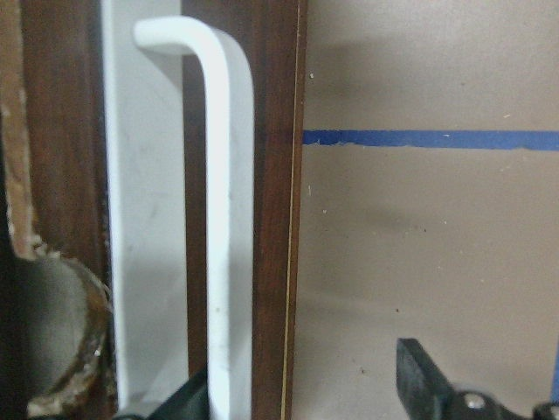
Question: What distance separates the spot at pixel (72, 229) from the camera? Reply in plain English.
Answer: It's about 11.2 cm away.

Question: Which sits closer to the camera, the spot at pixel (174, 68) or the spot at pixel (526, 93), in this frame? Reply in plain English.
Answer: That's the spot at pixel (174, 68).

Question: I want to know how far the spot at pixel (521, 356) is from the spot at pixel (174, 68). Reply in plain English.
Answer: About 22.6 cm apart.

